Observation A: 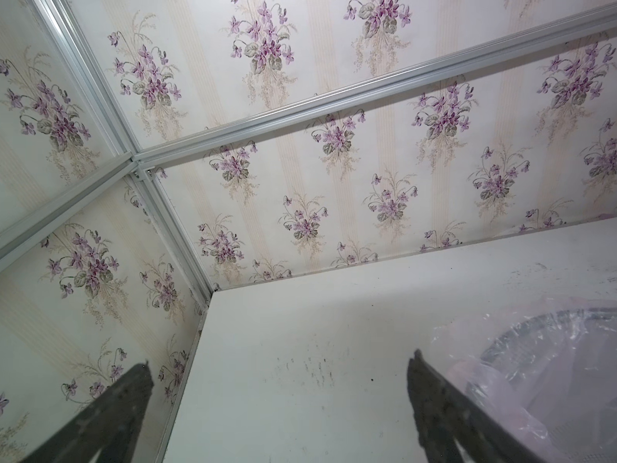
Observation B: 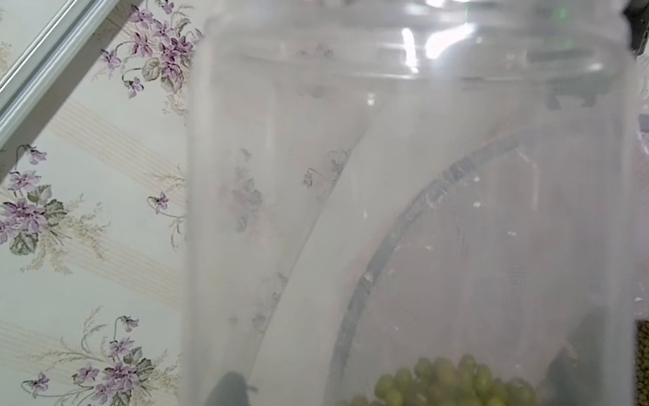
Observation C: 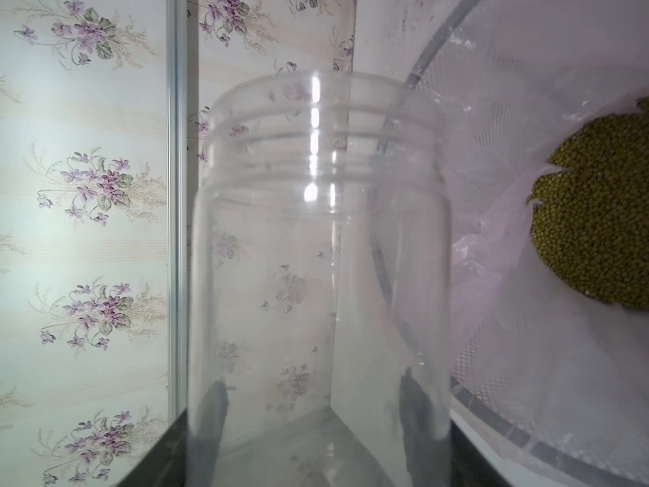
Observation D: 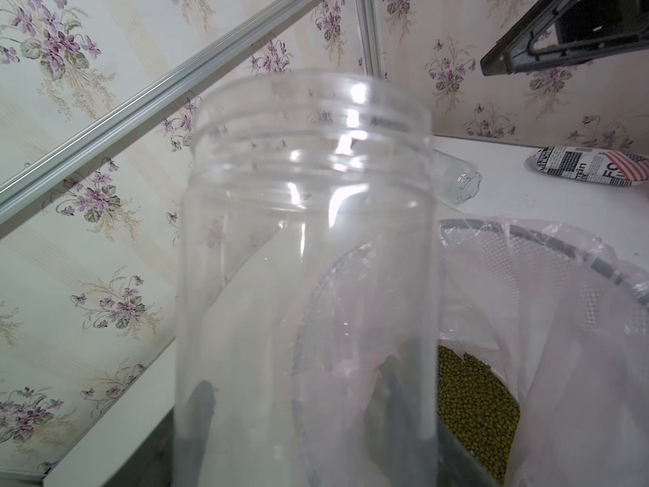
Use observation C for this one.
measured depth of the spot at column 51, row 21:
40.3 centimeters
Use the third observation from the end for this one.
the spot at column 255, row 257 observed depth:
9.4 centimeters
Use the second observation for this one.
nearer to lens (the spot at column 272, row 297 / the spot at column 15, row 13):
the spot at column 272, row 297
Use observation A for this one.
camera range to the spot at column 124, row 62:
43.3 centimeters
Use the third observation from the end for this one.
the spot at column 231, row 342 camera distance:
7.3 centimeters
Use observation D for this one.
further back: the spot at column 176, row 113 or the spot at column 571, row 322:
the spot at column 176, row 113
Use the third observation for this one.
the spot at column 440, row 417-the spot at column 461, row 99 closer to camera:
the spot at column 440, row 417
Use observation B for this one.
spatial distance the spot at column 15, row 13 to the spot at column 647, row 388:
63.5 centimeters
